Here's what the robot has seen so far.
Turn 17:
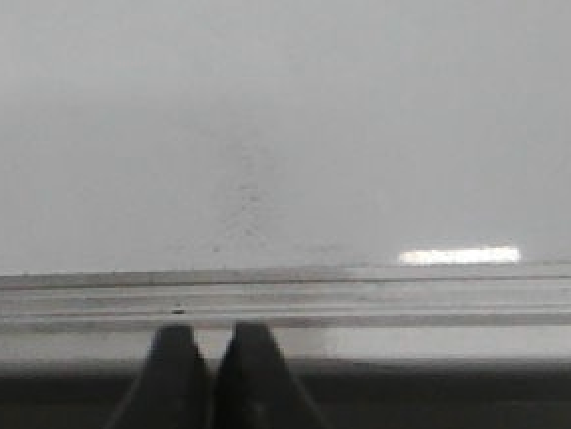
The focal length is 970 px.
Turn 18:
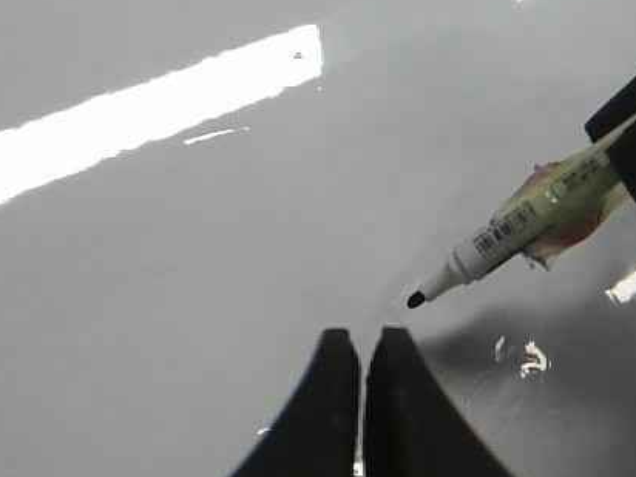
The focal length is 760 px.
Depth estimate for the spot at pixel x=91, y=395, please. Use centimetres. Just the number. 26.2
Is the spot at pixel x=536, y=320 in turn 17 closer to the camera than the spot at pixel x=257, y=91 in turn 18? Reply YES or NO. YES
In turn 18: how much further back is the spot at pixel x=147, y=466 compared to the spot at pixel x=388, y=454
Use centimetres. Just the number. 17.2
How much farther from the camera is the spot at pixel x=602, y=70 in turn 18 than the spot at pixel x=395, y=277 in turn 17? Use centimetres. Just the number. 18.7
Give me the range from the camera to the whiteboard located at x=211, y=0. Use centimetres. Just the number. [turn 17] 20.2
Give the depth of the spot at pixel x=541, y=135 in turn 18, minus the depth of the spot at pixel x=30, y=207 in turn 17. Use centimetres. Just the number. 15.4
